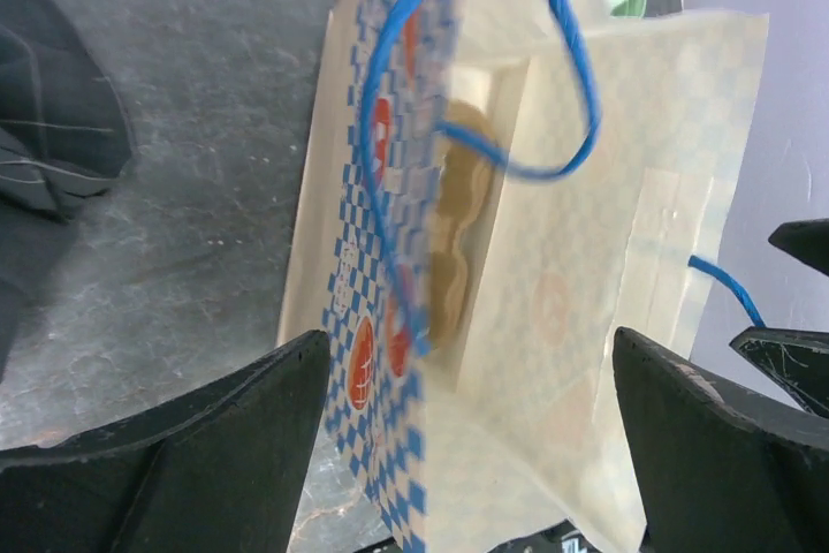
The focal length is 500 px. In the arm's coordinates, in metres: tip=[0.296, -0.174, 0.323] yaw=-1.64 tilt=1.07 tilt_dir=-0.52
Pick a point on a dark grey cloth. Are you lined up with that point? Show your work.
Dark grey cloth: pixel (55, 133)
Going straight down, the gripper lands at: (231, 312)
Gap right in the image ≈ -0.109 m
Gap up in the image ≈ 0.118 m
Image right, in the arm's axes = (cos(yaw), sin(yaw)) = (cos(-1.64), sin(-1.64)) = (-0.069, -0.998)
Image up, in the arm's axes = (-sin(yaw), cos(yaw)) = (0.998, -0.069)
Move = gap right · image right + gap up · image up = -0.109 · (-0.069, -0.998) + 0.118 · (0.998, -0.069) = (0.125, 0.101) m
Target = tip + move = (0.296, -0.174) + (0.125, 0.101) = (0.421, -0.073) m
Length of the move = √(0.125² + 0.101²) = 0.161 m
Lined up (within 0.02 m)? 0.161 ≥ 0.02, so no
